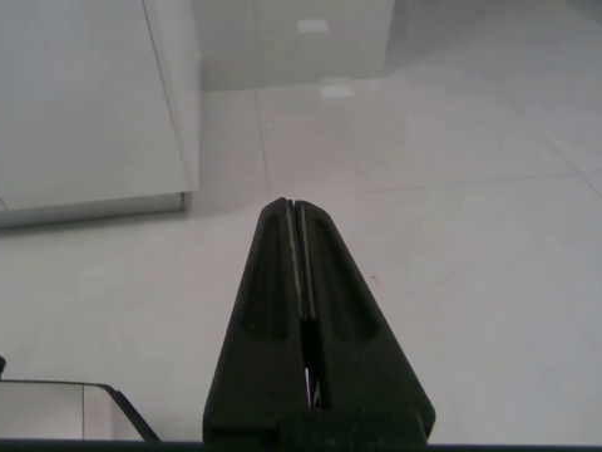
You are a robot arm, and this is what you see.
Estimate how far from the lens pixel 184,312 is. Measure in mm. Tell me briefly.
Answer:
Roughly 787 millimetres.
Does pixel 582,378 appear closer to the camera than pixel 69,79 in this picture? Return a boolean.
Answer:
false
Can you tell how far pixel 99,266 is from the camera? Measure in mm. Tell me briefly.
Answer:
843 millimetres, roughly.
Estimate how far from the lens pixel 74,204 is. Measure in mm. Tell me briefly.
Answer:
Looks like 887 millimetres.
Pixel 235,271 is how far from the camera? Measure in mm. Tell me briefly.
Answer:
856 millimetres, roughly.
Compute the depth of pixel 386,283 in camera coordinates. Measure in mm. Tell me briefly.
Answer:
About 862 millimetres.
